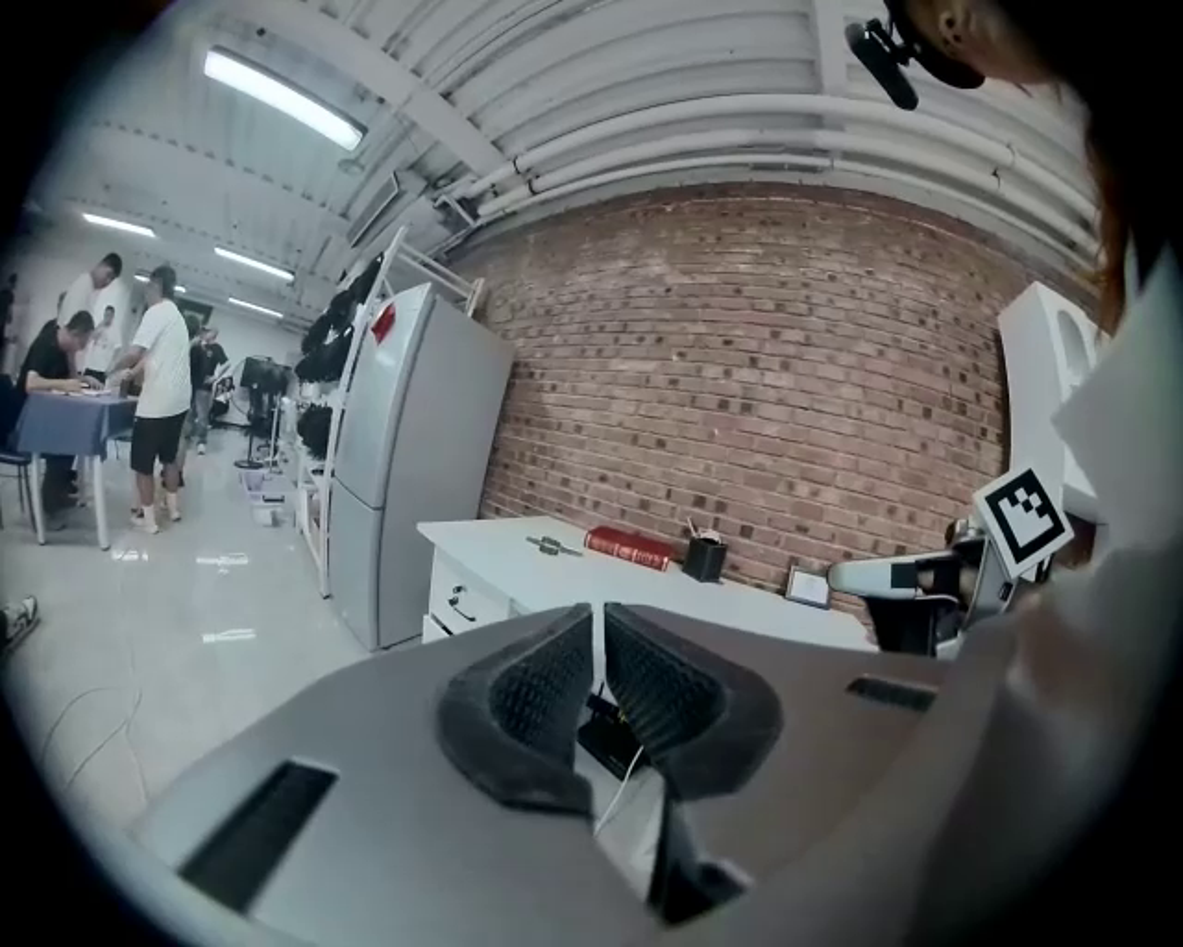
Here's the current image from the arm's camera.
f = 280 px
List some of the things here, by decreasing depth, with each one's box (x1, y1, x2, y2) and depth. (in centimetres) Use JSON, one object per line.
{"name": "gray refrigerator", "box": [327, 285, 514, 651], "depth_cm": 94.4}
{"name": "red book", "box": [584, 525, 675, 572], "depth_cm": 82.4}
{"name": "black pen holder", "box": [682, 538, 728, 583], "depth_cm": 75.9}
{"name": "small photo frame", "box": [786, 566, 830, 610], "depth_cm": 69.3}
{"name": "white desk", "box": [418, 518, 876, 681], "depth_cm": 54.9}

